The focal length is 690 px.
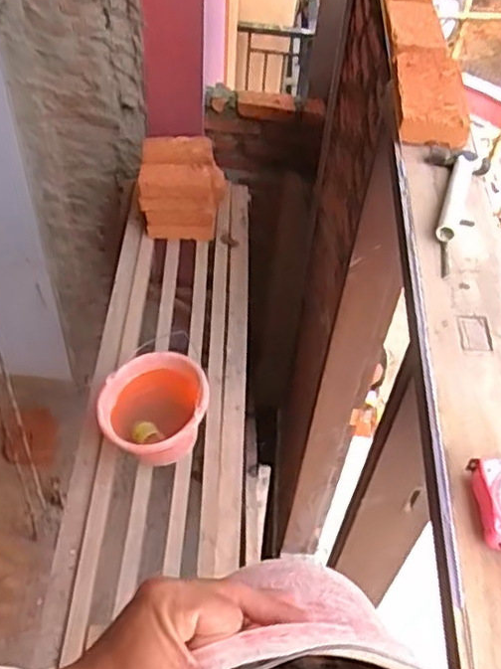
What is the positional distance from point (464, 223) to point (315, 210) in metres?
1.64

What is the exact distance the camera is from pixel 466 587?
0.62 metres

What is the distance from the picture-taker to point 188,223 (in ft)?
6.93

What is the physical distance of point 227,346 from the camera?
189.7cm

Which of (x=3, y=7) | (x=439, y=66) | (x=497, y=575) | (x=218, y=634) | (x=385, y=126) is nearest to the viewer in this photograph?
(x=218, y=634)

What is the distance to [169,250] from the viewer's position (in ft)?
7.24

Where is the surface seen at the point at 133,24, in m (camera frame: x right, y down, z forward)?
(-0.367, -0.978, 2.196)

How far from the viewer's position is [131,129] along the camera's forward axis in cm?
256.8

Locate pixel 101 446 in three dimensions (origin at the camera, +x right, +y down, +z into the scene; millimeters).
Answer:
(-342, 260, 1617)

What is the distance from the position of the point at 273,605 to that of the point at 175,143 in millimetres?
1885

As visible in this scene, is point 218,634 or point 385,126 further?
point 385,126

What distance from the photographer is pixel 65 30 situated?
223.7cm

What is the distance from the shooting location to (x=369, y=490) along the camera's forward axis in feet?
3.59

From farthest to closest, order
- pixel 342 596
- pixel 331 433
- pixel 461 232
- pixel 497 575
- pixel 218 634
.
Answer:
pixel 331 433, pixel 461 232, pixel 497 575, pixel 342 596, pixel 218 634

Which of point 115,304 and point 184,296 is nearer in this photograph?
point 115,304

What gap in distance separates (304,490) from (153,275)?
0.88 m

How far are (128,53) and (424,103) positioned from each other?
4.866 feet

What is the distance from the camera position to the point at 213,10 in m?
2.42

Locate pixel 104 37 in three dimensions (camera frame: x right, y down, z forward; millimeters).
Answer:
(-466, -954, 2240)

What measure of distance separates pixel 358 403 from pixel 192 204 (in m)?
0.77

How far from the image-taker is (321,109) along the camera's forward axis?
2308 millimetres

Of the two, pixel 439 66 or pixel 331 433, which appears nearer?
pixel 439 66

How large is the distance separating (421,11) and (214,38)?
1.45m
